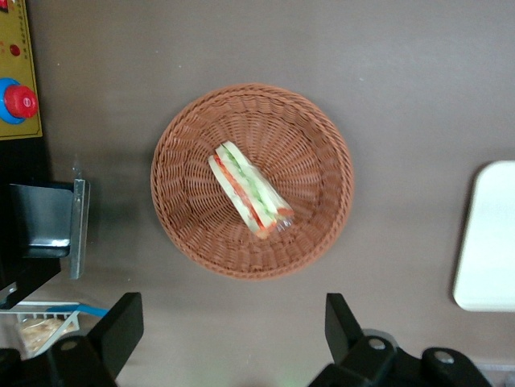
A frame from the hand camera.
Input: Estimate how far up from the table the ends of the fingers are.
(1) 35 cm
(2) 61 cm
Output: (1) 35 cm
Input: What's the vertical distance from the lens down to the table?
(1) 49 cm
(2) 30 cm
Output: (1) 49 cm
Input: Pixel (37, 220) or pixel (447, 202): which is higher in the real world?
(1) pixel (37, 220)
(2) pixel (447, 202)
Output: (1) pixel (37, 220)
